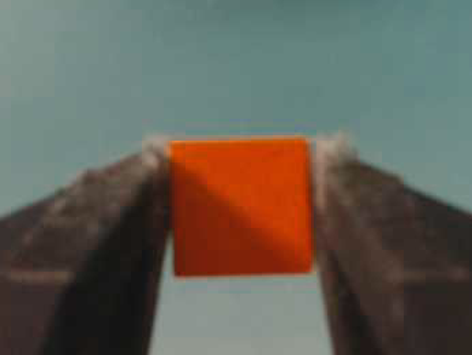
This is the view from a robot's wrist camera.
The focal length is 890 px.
the block measured width:
0.9 inches
